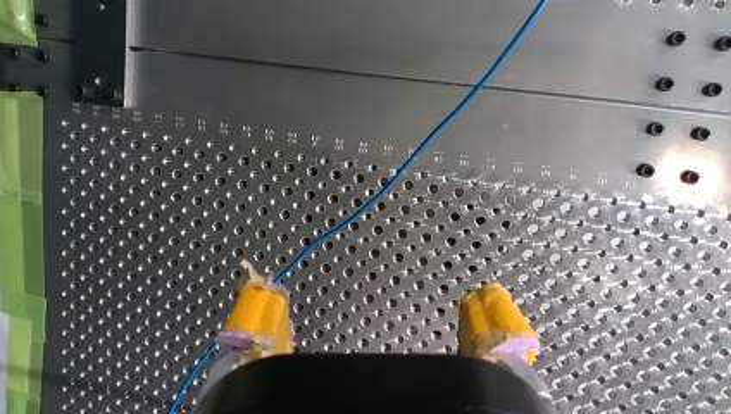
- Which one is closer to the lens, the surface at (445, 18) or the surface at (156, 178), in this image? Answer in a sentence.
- The surface at (445, 18) is the nearer one.
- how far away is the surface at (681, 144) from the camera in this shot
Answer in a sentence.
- It's 36.5 centimetres away.
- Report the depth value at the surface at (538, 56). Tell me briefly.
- Approximately 37.3 centimetres.
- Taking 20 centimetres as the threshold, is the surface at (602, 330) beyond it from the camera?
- Yes.
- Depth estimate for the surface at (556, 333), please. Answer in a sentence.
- The surface at (556, 333) sits about 40.7 centimetres away.
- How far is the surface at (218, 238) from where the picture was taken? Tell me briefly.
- Looks like 45.1 centimetres.
